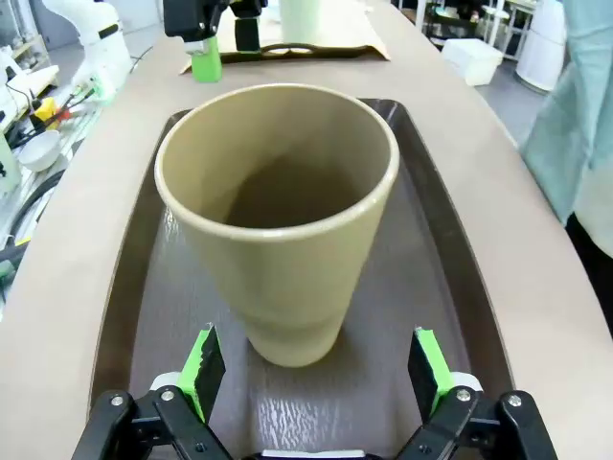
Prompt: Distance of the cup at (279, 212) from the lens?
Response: The distance between the lens and the cup at (279, 212) is 201 millimetres.

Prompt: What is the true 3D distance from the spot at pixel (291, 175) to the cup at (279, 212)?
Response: The vector from the spot at pixel (291, 175) to the cup at (279, 212) has a length of 29 millimetres.

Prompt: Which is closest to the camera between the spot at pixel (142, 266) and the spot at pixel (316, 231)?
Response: Measured from the camera, the closer of the spot at pixel (142, 266) and the spot at pixel (316, 231) is the spot at pixel (316, 231).

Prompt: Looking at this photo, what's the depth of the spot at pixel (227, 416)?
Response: The z-distance from the camera to the spot at pixel (227, 416) is 206 millimetres.

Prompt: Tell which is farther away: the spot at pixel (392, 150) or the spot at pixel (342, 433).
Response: Out of the spot at pixel (392, 150) and the spot at pixel (342, 433), the one further from the camera is the spot at pixel (342, 433).

